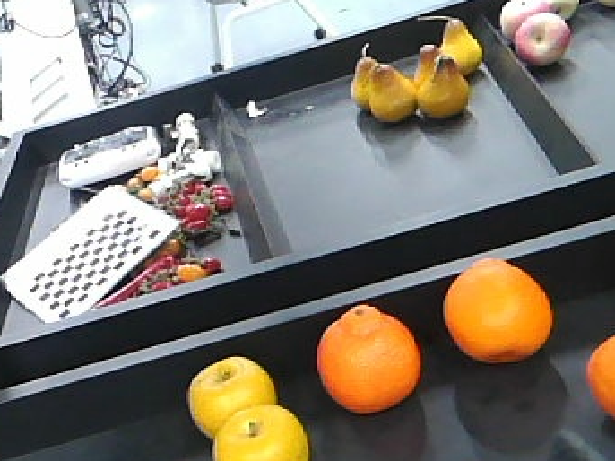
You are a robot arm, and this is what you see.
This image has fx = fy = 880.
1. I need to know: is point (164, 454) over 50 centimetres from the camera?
Yes
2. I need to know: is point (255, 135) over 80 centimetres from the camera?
Yes
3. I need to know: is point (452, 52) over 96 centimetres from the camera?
Yes
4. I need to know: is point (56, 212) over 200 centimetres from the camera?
No
